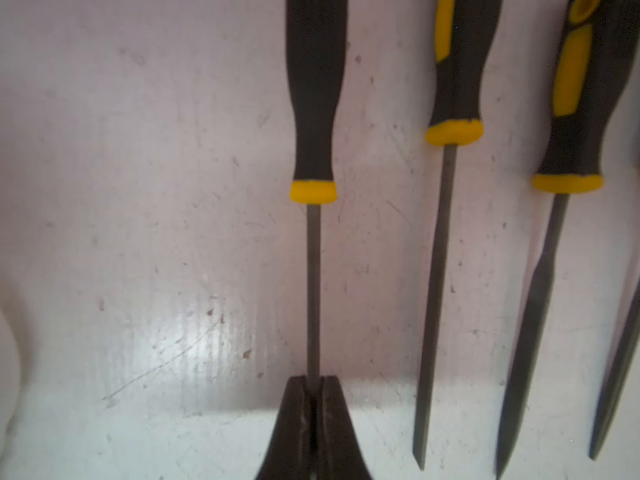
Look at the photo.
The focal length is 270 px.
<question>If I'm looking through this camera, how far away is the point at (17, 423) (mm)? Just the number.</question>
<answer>100</answer>
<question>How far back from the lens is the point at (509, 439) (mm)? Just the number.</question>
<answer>115</answer>
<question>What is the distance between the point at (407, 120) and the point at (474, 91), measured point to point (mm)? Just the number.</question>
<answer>20</answer>
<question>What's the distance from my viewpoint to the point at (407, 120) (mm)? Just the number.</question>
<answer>92</answer>
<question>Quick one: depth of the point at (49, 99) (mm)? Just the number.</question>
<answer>84</answer>
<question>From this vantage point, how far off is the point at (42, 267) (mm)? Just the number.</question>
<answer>92</answer>
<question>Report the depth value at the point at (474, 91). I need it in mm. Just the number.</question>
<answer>79</answer>
